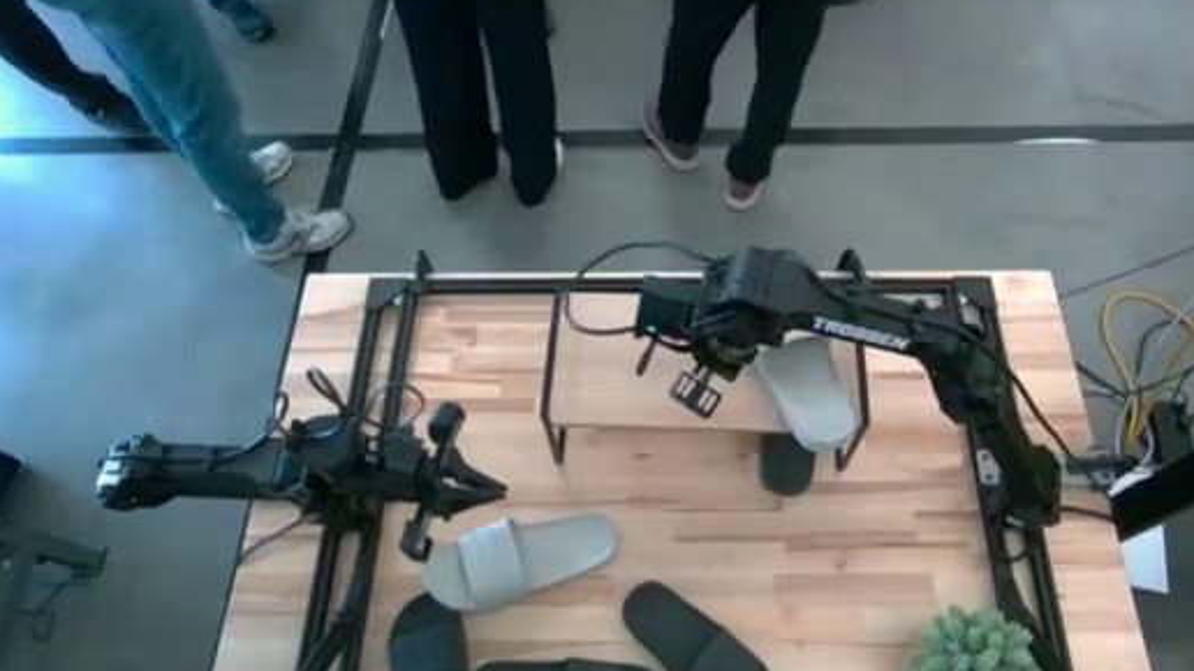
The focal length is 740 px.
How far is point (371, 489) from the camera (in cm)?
85.6
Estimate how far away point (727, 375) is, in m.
0.86
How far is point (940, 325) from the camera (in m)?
0.69
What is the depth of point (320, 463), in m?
0.78
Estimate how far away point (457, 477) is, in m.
0.88
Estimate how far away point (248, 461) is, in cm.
86.0
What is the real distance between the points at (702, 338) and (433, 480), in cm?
35.8
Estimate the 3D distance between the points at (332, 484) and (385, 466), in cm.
6.8
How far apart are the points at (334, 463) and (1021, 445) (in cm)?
76.1
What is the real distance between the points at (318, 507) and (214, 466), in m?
0.12
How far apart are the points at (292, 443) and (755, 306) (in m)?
0.51
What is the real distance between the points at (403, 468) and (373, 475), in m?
0.07
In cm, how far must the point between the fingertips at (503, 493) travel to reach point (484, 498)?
2.2
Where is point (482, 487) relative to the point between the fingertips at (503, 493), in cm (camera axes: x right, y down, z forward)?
-2.6, -0.8, 0.4
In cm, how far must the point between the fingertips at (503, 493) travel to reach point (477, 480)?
3.4
